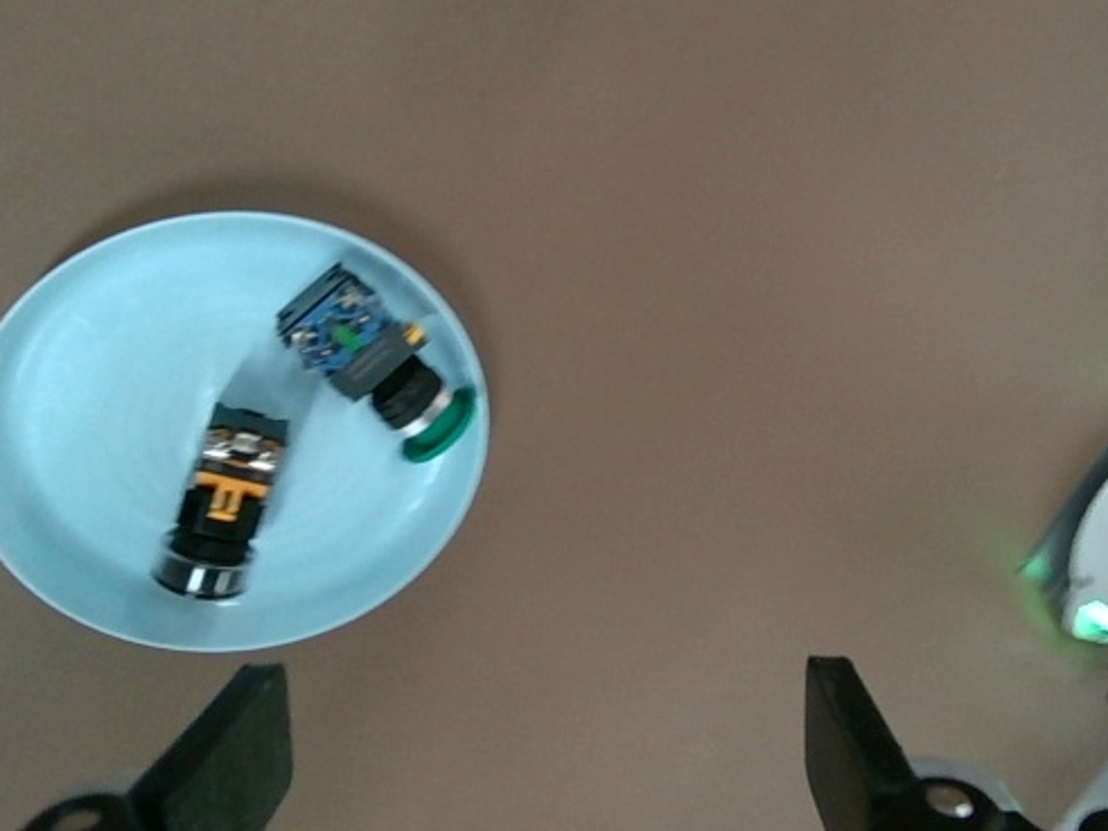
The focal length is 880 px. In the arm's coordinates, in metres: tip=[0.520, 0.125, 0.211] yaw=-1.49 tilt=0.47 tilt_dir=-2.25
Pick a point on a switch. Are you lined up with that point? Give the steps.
Switch: pixel (224, 502)
Spot straight below the gripper: (404, 331)
Offset right in the image ≈ -0.074 m
Offset up in the image ≈ -0.057 m
Image right, in the arm's axes = (cos(yaw), sin(yaw)) = (cos(-1.49), sin(-1.49)) = (0.081, -0.997)
Image up, in the arm's axes = (-sin(yaw), cos(yaw)) = (0.997, 0.081)
Move = offset right × image right + offset up × image up = -0.074 × (0.081, -0.997) + (-0.057) × (0.997, 0.081) = (-0.063, 0.069) m
Target = tip + move = (0.520, 0.125) + (-0.063, 0.069) = (0.457, 0.194) m
Distance to move = √((-0.063)² + 0.069²) = 0.093 m
Lined up (within 0.02 m)? 0.093 ≥ 0.02, so no
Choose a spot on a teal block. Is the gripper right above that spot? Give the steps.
Teal block: pixel (373, 357)
Spot straight below the gripper: (404, 331)
Offset right in the image ≈ -0.013 m
Offset up in the image ≈ -0.008 m
Image right, in the arm's axes = (cos(yaw), sin(yaw)) = (cos(-1.49), sin(-1.49)) = (0.081, -0.997)
Image up, in the arm's axes = (-sin(yaw), cos(yaw)) = (0.997, 0.081)
Move = offset right × image right + offset up × image up = -0.013 × (0.081, -0.997) + (-0.008) × (0.997, 0.081) = (-0.009, 0.012) m
Target = tip + move = (0.520, 0.125) + (-0.009, 0.012) = (0.511, 0.137) m
Distance to move = √((-0.009)² + 0.012²) = 0.015 m
Lined up (within 0.02 m)? 0.015 < 0.02, so yes
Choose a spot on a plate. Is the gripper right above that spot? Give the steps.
Plate: pixel (84, 391)
Spot straight below the gripper: (404, 331)
Offset right in the image ≈ -0.116 m
Offset up in the image ≈ -0.015 m
Image right, in the arm's axes = (cos(yaw), sin(yaw)) = (cos(-1.49), sin(-1.49)) = (0.081, -0.997)
Image up, in the arm's axes = (-sin(yaw), cos(yaw)) = (0.997, 0.081)
Move = offset right × image right + offset up × image up = -0.116 × (0.081, -0.997) + (-0.015) × (0.997, 0.081) = (-0.024, 0.114) m
Target = tip + move = (0.520, 0.125) + (-0.024, 0.114) = (0.496, 0.239) m
Distance to move = √((-0.024)² + 0.114²) = 0.116 m
Lined up (within 0.02 m)? 0.116 ≥ 0.02, so no
